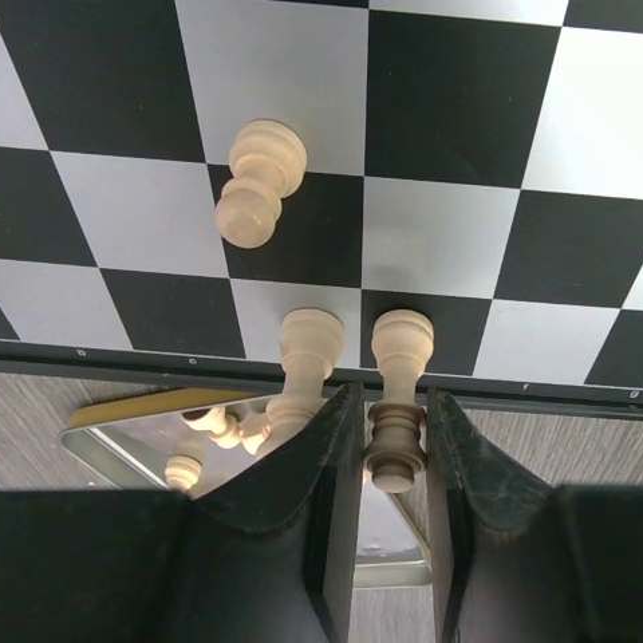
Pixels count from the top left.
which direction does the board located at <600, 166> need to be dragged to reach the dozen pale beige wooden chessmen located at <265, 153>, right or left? left
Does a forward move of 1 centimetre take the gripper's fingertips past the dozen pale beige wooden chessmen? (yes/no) no
